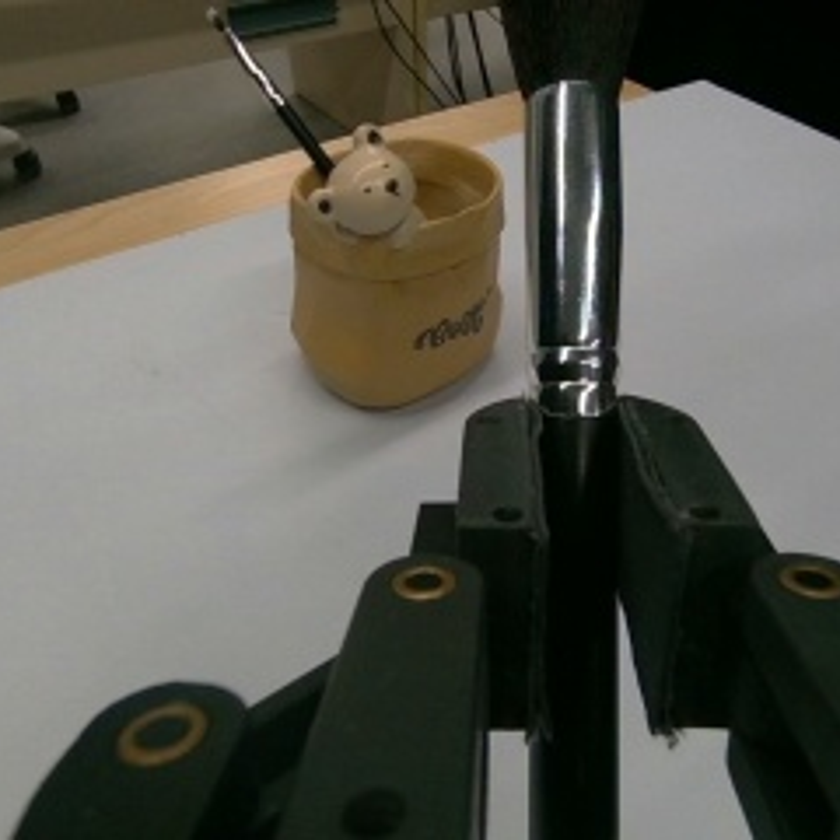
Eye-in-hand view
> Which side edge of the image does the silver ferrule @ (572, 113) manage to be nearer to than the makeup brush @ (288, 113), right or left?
right
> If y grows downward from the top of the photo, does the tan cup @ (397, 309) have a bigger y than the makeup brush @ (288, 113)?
yes
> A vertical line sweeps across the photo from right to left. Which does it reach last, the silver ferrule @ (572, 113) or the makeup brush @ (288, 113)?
the makeup brush
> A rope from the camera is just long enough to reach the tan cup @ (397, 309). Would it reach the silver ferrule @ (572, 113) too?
yes
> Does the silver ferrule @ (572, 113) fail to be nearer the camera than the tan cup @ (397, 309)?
no
